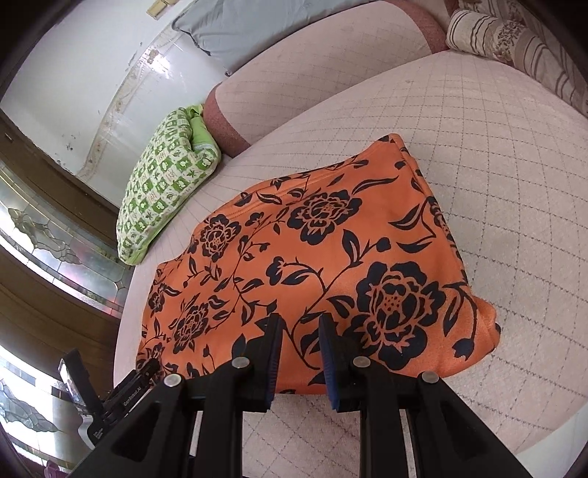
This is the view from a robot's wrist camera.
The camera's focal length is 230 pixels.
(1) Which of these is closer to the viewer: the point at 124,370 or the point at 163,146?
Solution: point at 124,370
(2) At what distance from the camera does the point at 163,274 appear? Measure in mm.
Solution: 388
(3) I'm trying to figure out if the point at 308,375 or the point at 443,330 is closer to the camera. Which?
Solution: point at 443,330
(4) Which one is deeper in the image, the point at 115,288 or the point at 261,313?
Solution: point at 115,288
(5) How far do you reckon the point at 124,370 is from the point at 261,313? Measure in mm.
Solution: 550
